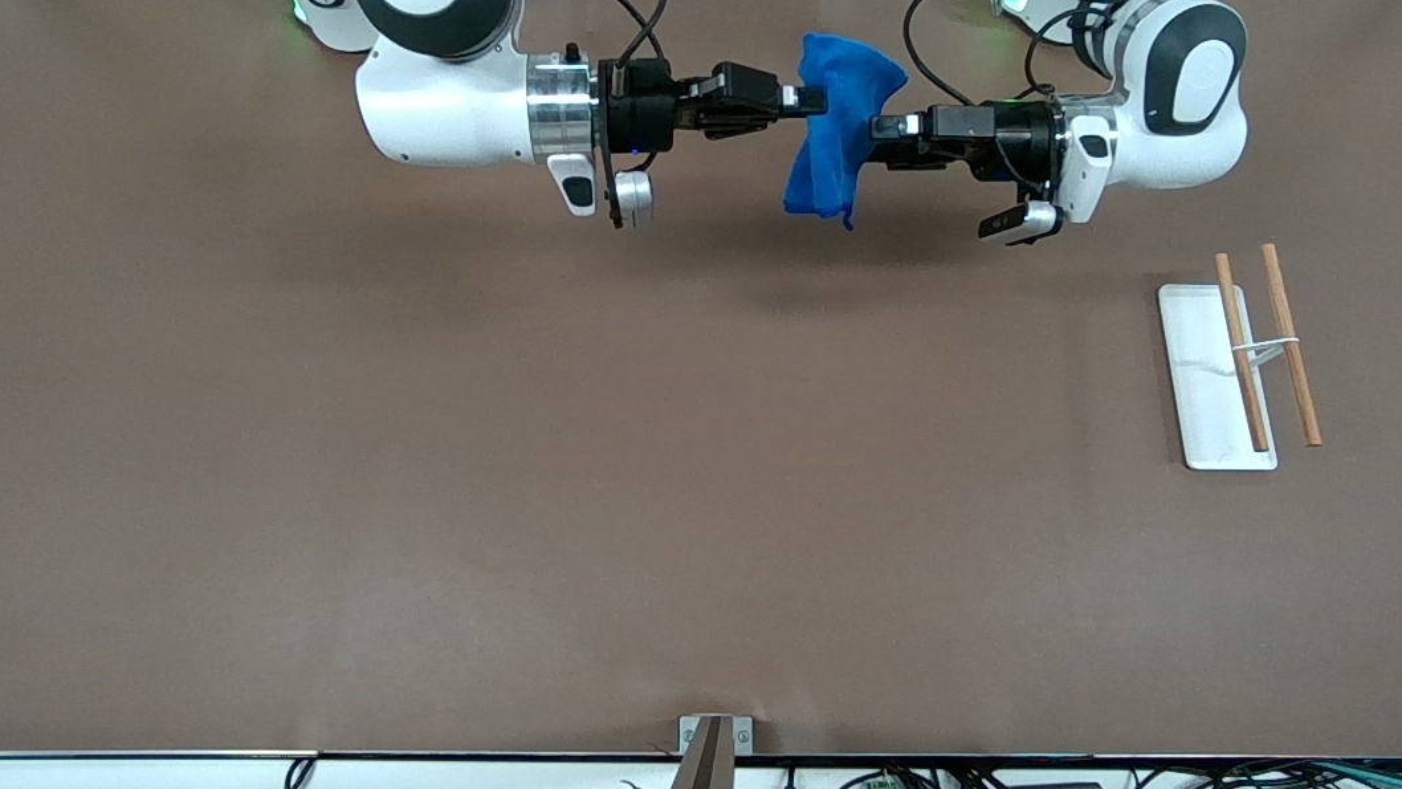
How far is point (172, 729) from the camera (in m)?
0.982
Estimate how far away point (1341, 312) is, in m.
1.133
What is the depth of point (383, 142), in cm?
65.9
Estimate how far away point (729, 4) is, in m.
1.311
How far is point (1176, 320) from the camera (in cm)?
112.9
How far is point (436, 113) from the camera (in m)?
0.645
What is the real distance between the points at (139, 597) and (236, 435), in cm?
21.2
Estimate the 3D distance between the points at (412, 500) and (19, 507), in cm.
49.1
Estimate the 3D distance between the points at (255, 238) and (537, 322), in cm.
42.4
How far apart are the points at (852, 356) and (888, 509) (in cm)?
19.9
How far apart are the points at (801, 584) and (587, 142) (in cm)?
61.1
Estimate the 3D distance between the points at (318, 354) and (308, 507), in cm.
20.1
